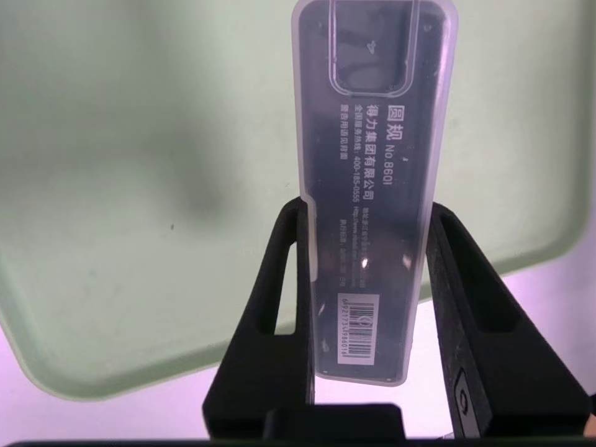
Of the two, the surface at (581,91) and the surface at (279,136), the one nearest the camera is the surface at (279,136).
The difference in camera distance, the surface at (568,199) minus the surface at (255,263), is 46 mm.
The surface at (515,107) lies at roughly 265 mm from the camera.
In the real scene, the surface at (255,263) and the surface at (515,107) are separated by 206 mm, point to point.
The direct distance between the surface at (568,199) and the surface at (483,151) works out to 93 mm.
The 3D distance between the surface at (581,91) and the surface at (279,136) comes to 227 mm.
The depth at the surface at (171,270) is 239 mm.
The surface at (483,151) is at a depth of 267 mm.
